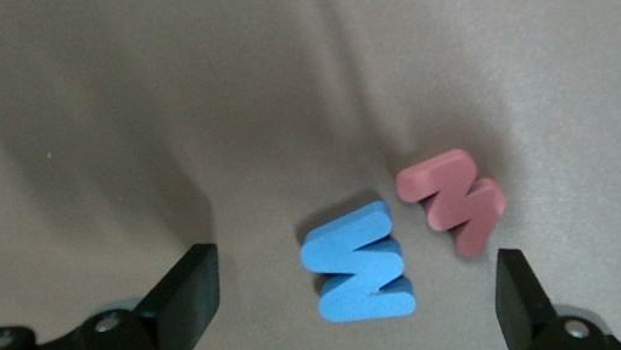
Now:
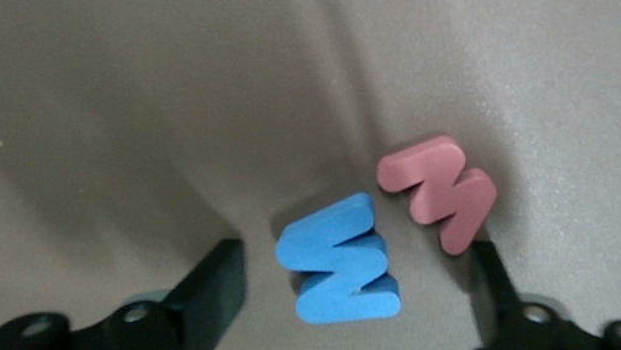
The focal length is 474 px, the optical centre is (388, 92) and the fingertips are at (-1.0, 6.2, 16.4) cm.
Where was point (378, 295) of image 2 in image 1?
[394, 295]
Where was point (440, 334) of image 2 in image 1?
[451, 332]
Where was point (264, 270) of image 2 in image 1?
[288, 271]
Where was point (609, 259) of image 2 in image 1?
[608, 262]
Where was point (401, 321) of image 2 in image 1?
[415, 319]
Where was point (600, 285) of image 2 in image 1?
[600, 287]
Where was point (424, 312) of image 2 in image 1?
[436, 311]
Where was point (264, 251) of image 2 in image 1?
[286, 254]
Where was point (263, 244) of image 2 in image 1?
[286, 248]
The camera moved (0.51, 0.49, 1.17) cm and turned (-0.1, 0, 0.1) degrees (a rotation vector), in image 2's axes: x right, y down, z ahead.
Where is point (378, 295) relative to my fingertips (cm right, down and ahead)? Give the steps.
In image 1: (394, 295)
Lens distortion: small
Corrected for the turn = (394, 295) rotated by (0.1, 0, -0.1) degrees = (394, 294)
Shift in x = 394 - 378 = 16 px
Pixels from centre = 394 - 388 = 6 px
Depth = (focal length * move right - pixels from centre * move ahead) / shift = (474 * 0.51 - 6 * 1.17) / 16 = (241.74 - 7.02) / 16 = 234.72 / 16 = 14.7 cm
Right of the camera = (x - centre x) * depth / focal length = (378 - 388) * 14.7 / 474 = -0.3 cm
Down from the camera = (y - centre y) * depth / focal length = (295 - 92) * 14.7 / 474 = 6.3 cm
From the fingertips = (right, down, depth) - fingertips = (-0.3, 6.3, 14.7) - (-1.0, 6.2, 16.4) = (0.7, 0.1, -1.7) cm
Is that point where the fingertips would close? yes
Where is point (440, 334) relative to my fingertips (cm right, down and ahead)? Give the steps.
In image 1: (451, 332)
Lens distortion: small
Corrected for the turn = (451, 332) rotated by (0.1, 0, -0.1) degrees = (451, 331)
Shift in x = 451 - 440 = 11 px
Pixels from centre = 451 - 388 = 63 px
Depth = (focal length * move right - pixels from centre * move ahead) / shift = (474 * 0.51 - 63 * 1.17) / 11 = (241.74 - 73.71) / 11 = 168.03 / 11 = 15.3 cm
Right of the camera = (x - centre x) * depth / focal length = (440 - 388) * 15.3 / 474 = 1.7 cm
Down from the camera = (y - centre y) * depth / focal length = (334 - 92) * 15.3 / 474 = 7.8 cm
From the fingertips = (right, down, depth) - fingertips = (1.7, 7.8, 15.3) - (-1.0, 6.2, 16.4) = (2.7, 1.6, -1.1) cm
Is that point where the fingertips would close? maybe
